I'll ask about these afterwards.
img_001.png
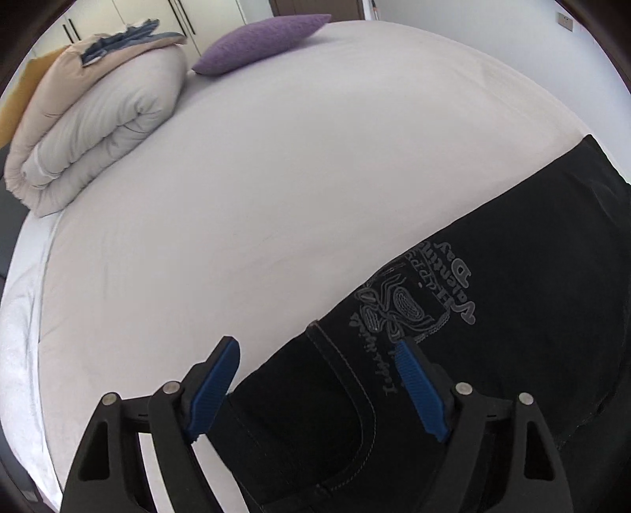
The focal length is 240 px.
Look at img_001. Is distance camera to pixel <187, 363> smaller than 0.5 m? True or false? True.
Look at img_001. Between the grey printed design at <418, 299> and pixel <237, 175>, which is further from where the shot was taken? Pixel <237, 175>.
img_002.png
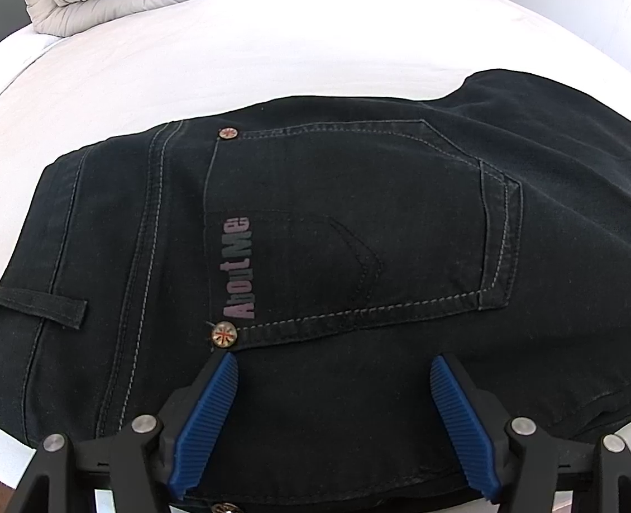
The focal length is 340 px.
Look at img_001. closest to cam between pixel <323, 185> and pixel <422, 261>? Pixel <422, 261>.
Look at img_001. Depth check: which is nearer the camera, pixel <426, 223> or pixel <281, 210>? Pixel <426, 223>.
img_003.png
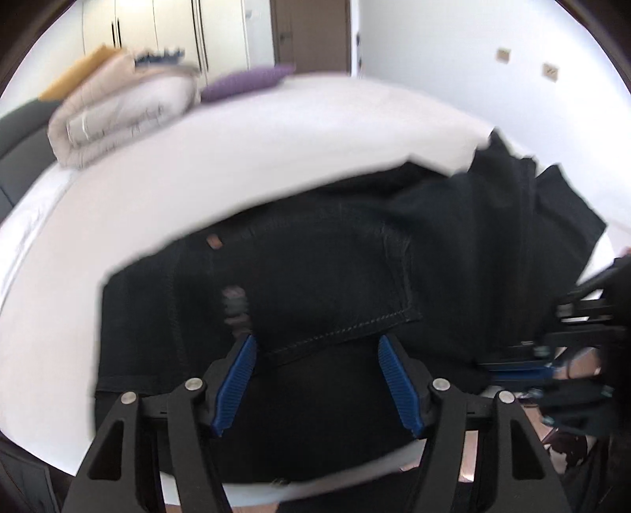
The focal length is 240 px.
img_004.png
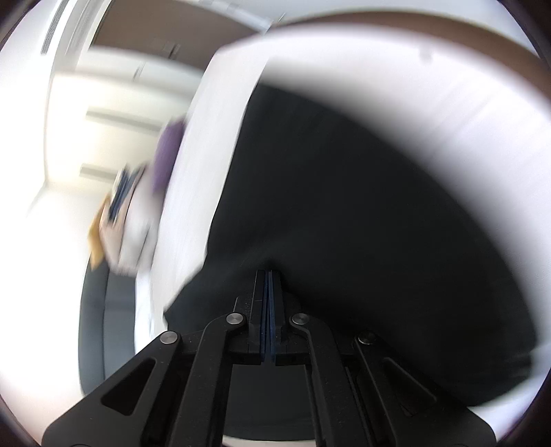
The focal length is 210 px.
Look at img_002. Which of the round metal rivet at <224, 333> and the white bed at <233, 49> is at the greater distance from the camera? The white bed.
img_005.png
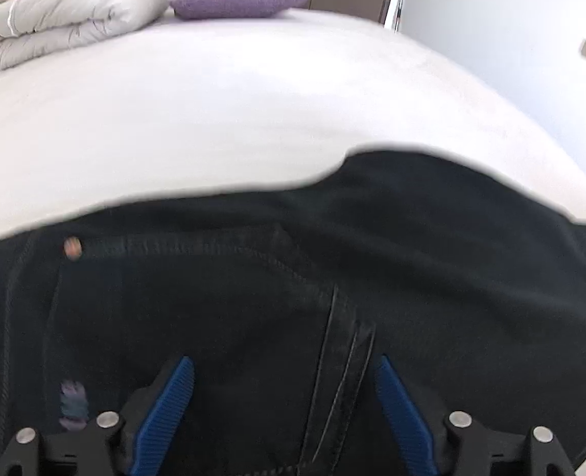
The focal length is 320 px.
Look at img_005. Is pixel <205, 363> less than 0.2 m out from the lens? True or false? True.
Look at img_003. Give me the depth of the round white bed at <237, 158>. 0.355 m.
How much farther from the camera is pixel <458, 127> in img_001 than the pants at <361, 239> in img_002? 0.129 m.
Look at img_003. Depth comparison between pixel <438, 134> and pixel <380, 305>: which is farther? Pixel <438, 134>.
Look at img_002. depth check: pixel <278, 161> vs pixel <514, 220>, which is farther Pixel <278, 161>.
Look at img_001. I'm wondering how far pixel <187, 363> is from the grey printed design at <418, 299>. 0.220 m.
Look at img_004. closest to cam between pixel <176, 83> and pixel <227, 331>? Pixel <227, 331>.
